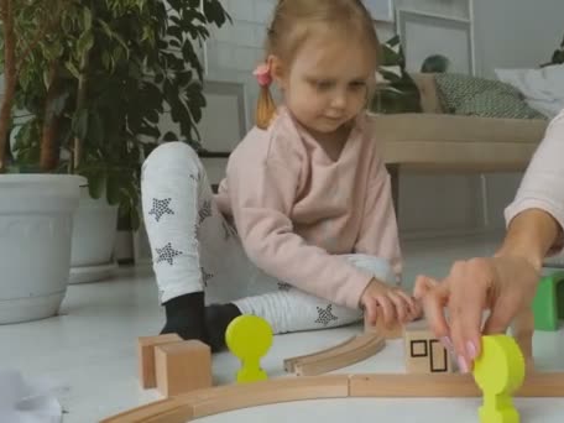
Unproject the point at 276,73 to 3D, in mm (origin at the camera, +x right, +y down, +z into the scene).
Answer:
(-8, -204, 1077)

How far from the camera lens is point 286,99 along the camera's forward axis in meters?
1.07

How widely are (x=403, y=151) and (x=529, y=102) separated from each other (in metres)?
0.88

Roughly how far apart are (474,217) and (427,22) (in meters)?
0.82

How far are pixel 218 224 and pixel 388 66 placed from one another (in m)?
1.41

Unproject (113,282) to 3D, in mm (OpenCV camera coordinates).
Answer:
(-396, 167, 1715)

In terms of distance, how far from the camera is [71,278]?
1711 millimetres

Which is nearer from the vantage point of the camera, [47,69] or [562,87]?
[47,69]

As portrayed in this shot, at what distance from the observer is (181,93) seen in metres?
1.97

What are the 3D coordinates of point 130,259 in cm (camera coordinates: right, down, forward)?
(-46, 14, 220)

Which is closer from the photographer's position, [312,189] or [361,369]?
[361,369]

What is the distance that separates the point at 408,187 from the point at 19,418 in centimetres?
239

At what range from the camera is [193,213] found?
924 mm

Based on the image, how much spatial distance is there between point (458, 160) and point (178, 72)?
2.68 ft

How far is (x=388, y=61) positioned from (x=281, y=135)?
4.52 ft

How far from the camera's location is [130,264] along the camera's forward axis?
7.16 feet

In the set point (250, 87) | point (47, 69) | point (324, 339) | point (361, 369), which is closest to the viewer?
point (361, 369)

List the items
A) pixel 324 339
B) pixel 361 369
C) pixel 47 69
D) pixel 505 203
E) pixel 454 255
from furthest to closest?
pixel 505 203 > pixel 454 255 > pixel 47 69 > pixel 324 339 > pixel 361 369

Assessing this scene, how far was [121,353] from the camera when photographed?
2.96 feet

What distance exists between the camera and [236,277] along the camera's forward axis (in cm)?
108

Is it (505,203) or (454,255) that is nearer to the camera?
(454,255)

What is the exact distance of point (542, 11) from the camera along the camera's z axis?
10.6 ft

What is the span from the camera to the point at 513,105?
2.45 m
